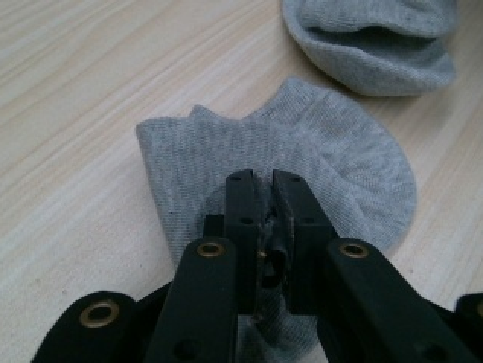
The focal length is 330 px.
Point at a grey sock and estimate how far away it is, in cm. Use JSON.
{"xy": [371, 40], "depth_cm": 14.6}
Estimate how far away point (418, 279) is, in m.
0.11
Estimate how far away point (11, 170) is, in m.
0.12
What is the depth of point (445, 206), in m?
0.12
